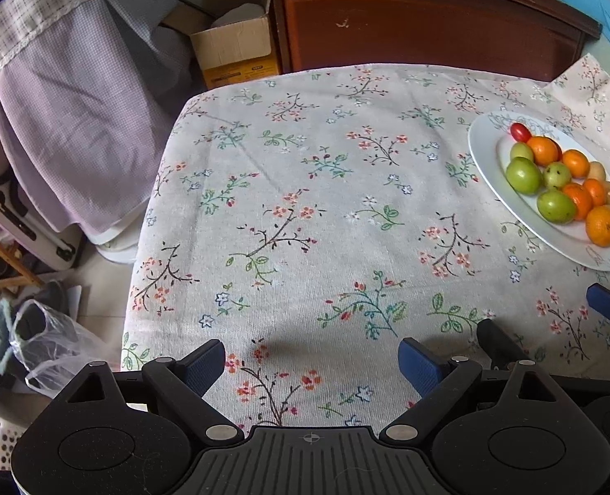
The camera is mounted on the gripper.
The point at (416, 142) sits 0.257 m from the camera.
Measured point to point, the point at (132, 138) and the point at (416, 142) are 0.422 m apart.
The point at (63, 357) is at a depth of 0.354 m.
